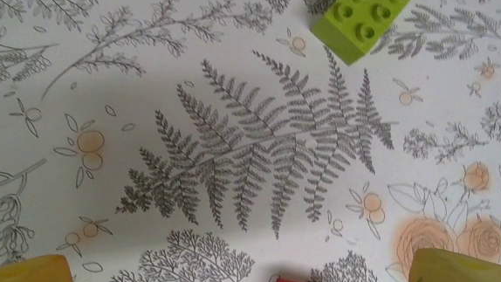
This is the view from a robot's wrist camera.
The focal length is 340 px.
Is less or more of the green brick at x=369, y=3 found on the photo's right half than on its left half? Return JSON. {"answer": "more"}
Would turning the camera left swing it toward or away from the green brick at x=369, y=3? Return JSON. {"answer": "away from"}
